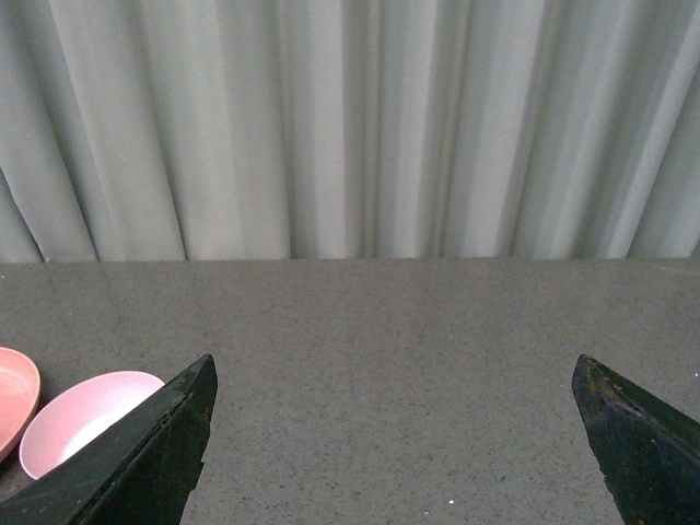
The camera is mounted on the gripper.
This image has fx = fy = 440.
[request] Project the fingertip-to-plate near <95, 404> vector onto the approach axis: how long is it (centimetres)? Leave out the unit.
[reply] 22.3
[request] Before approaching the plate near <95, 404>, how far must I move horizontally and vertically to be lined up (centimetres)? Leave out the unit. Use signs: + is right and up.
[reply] (-25.9, -25.9)
